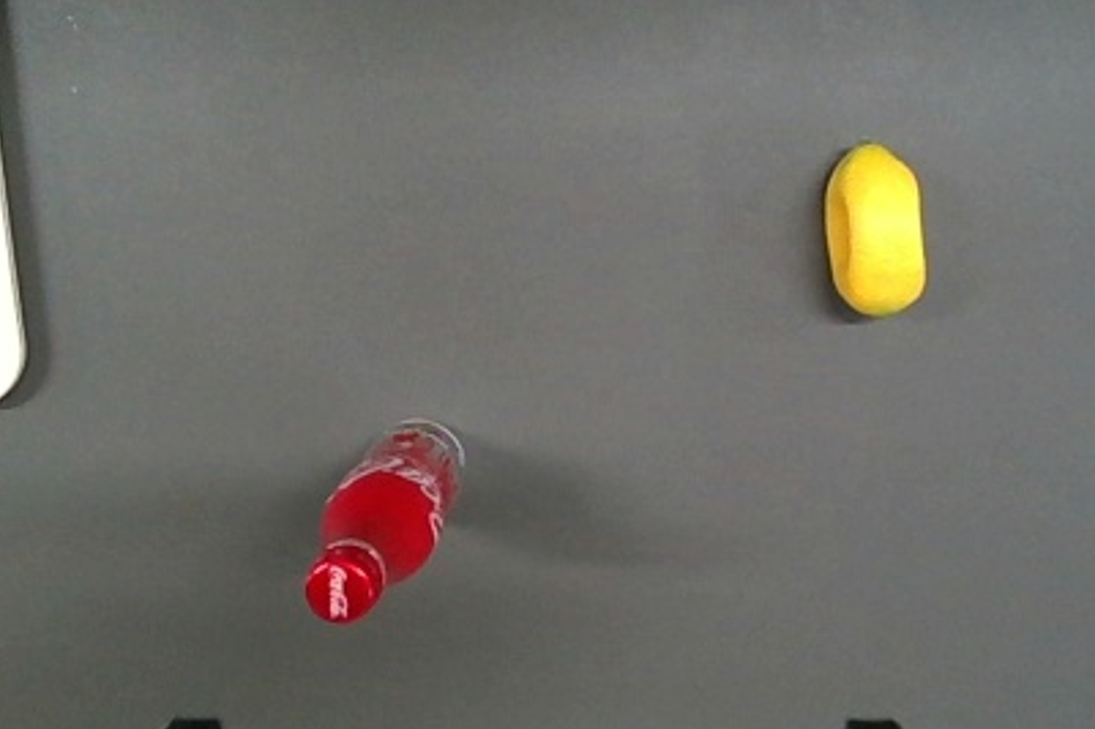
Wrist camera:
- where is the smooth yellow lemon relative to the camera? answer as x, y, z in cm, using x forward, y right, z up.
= [51.1, 13.9, 7.3]
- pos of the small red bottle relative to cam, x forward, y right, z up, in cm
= [44.0, -8.6, -5.9]
